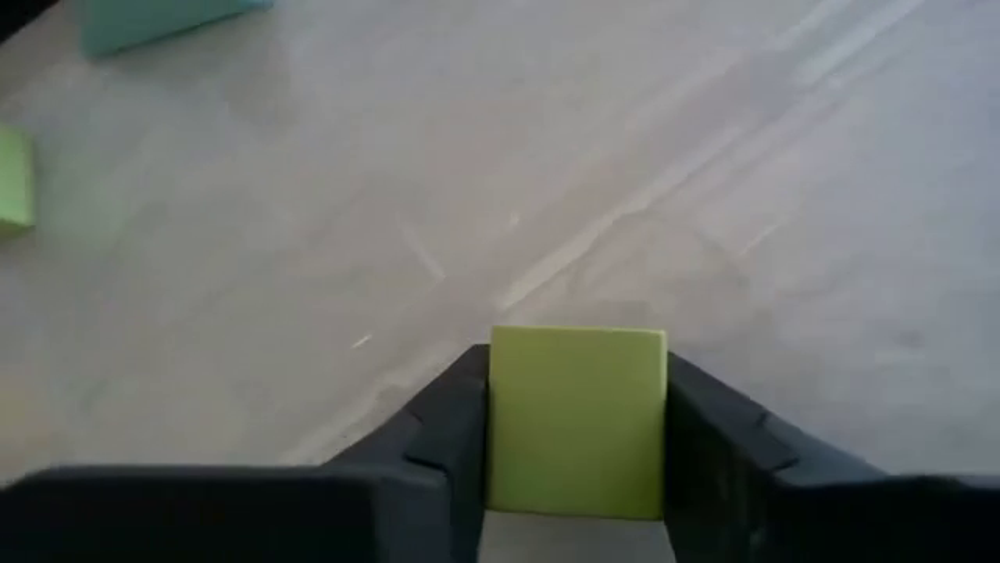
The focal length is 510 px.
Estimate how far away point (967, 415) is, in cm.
10.3
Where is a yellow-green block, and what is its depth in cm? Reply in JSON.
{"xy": [578, 377], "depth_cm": 8.5}
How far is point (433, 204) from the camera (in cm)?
12.5
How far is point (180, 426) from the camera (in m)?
0.126
